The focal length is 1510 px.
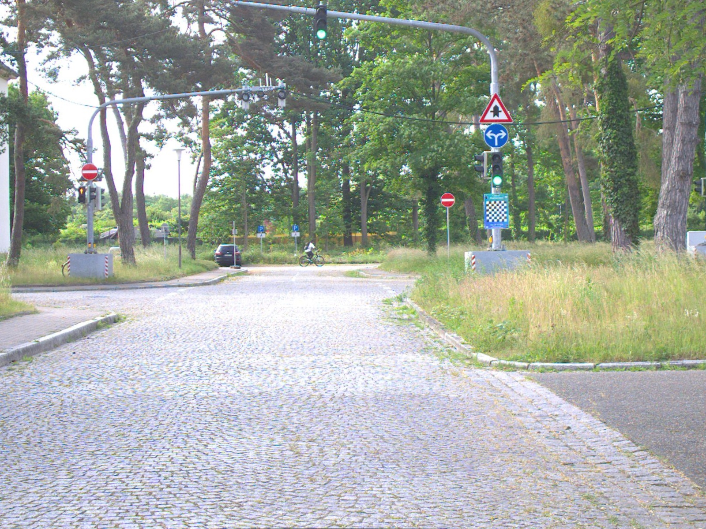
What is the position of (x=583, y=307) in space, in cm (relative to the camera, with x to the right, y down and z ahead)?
(323, 60, 2130)

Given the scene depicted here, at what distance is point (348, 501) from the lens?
865cm

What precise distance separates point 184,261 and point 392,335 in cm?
4122

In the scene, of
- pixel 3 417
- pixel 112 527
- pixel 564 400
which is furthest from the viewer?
pixel 564 400

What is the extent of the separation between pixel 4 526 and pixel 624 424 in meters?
5.99

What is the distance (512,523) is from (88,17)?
162 ft

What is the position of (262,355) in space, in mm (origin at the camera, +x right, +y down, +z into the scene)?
(-1153, 1157, 19216)

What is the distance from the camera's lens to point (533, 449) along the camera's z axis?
11.2 m

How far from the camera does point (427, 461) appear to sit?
33.9 feet

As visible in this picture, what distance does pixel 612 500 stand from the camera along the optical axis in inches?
358

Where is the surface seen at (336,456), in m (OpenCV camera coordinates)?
(-0.12, 1.31, 10.40)

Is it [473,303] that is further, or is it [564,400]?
[473,303]

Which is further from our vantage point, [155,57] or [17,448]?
[155,57]

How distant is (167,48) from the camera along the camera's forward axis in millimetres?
57339

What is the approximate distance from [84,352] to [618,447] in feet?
38.0

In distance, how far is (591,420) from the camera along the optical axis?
12962mm

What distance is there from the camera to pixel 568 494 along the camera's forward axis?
364 inches

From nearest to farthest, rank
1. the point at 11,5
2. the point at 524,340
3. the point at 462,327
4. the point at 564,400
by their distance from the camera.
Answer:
1. the point at 564,400
2. the point at 524,340
3. the point at 462,327
4. the point at 11,5

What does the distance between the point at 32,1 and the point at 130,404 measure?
158ft

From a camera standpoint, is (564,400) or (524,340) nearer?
(564,400)

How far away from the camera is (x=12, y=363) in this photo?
62.7ft

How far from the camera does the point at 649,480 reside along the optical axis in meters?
9.77

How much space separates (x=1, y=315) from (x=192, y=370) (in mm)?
10045
